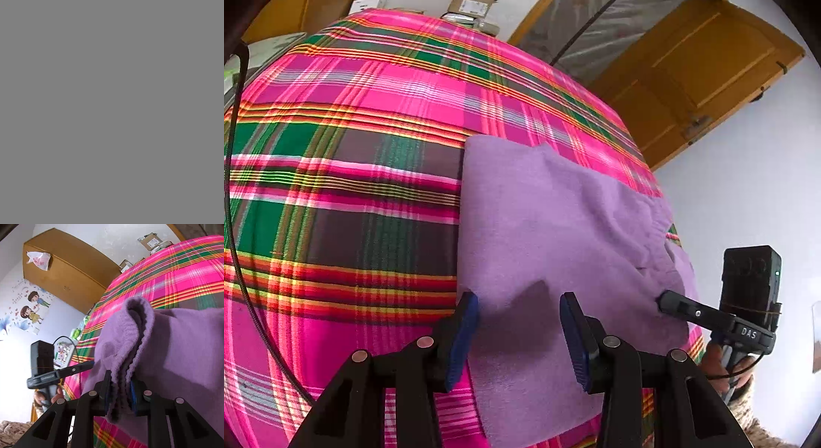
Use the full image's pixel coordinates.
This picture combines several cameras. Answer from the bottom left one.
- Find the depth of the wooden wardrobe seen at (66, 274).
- 103.0cm
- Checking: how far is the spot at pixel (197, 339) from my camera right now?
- 9.9cm
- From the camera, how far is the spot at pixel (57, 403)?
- 6.1cm
